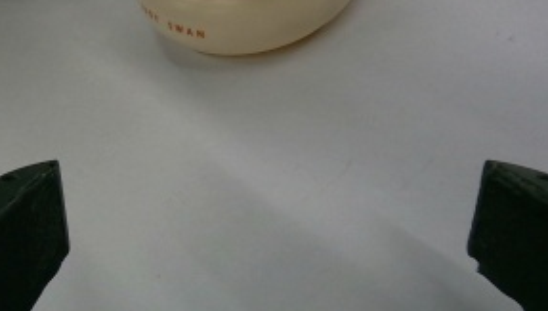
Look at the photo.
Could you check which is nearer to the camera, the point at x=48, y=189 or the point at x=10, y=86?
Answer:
point at x=48, y=189
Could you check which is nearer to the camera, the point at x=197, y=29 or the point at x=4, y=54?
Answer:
point at x=197, y=29
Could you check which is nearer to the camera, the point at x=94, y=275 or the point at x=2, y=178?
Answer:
point at x=2, y=178
